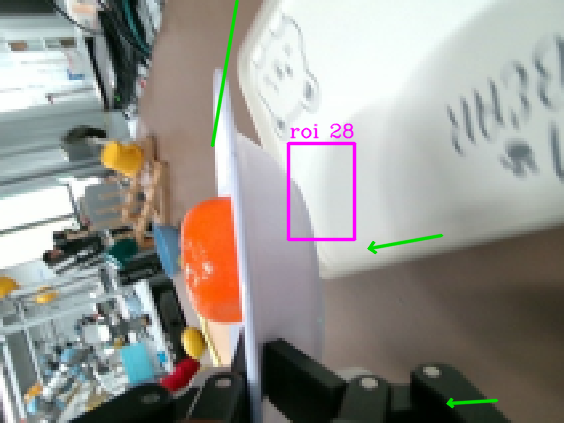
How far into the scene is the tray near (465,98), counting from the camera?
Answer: It's about 244 mm away.
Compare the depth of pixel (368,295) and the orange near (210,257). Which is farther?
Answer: I'd go with pixel (368,295).
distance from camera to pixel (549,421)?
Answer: Roughly 251 mm.
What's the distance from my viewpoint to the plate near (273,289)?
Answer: About 143 mm.
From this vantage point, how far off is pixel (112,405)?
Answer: Roughly 107 mm.
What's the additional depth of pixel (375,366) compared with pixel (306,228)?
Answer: 256 mm farther.
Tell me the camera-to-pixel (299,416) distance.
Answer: It's about 96 mm away.
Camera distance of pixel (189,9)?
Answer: Roughly 600 mm from the viewpoint.
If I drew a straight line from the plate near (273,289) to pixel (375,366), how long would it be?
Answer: 320 mm or so.
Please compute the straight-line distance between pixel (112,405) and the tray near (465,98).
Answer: Best guess: 237 mm.
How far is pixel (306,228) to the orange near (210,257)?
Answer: The distance is about 51 mm.
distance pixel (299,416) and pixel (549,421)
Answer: Somewhere around 238 mm.
